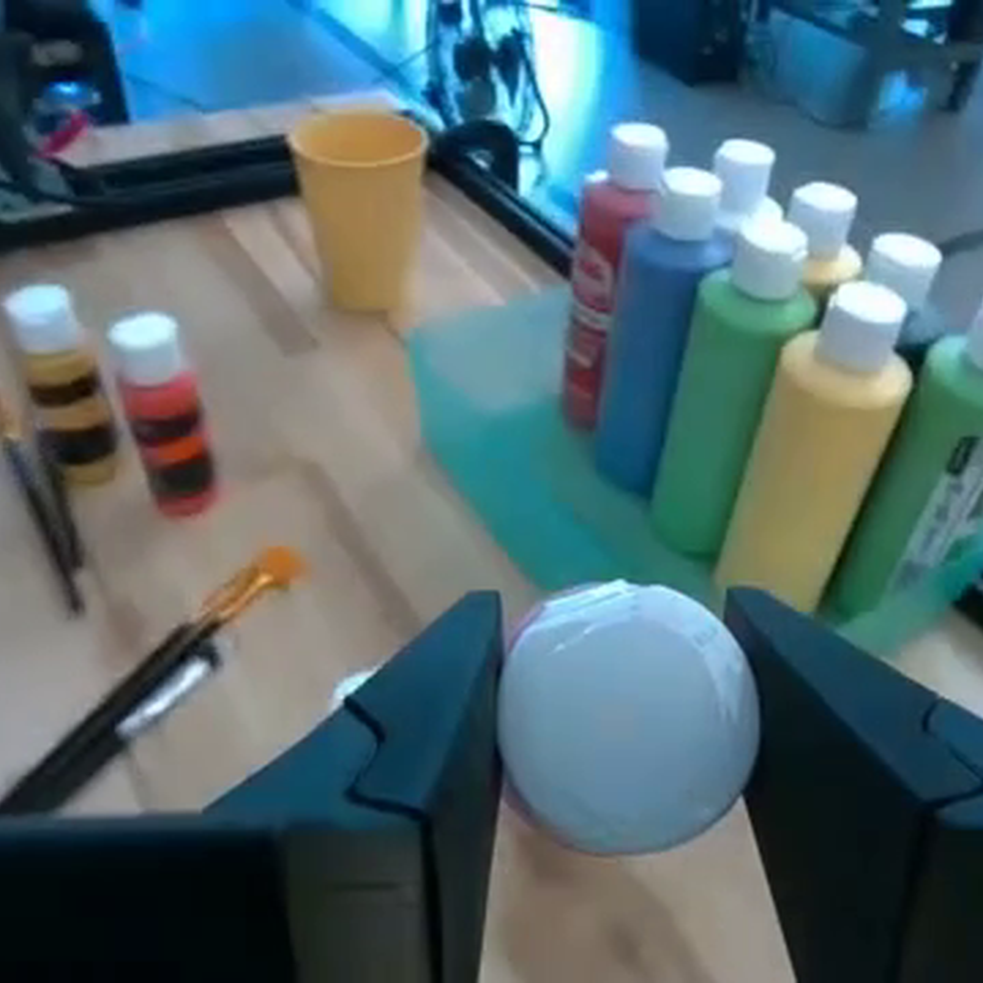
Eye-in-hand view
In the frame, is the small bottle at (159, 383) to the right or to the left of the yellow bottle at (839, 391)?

left

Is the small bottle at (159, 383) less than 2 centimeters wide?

no

